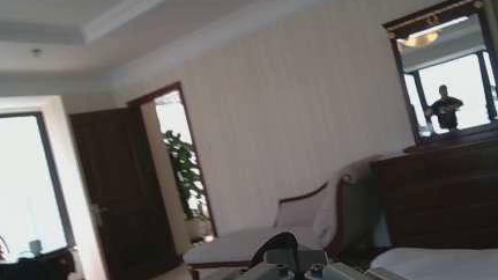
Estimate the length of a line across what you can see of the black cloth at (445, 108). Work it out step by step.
True size ≈ 23.7 cm
Opposite edges: (441, 128), (448, 97)
Size in pixels = sqrt((448 - 441)^2 + (128 - 97)^2) = 32 px
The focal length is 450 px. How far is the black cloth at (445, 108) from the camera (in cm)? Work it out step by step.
Distance from the camera = focal length * true size / size in pixels = 450 * 23.7 / 32 = 333.3 cm
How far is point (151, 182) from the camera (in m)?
5.446
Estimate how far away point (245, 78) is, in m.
4.495
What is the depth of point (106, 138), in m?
5.113
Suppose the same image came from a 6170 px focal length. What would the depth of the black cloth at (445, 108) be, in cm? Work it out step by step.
Distance from the camera = focal length * true size / size in pixels = 6170 * 23.7 / 32 = 4569.7 cm
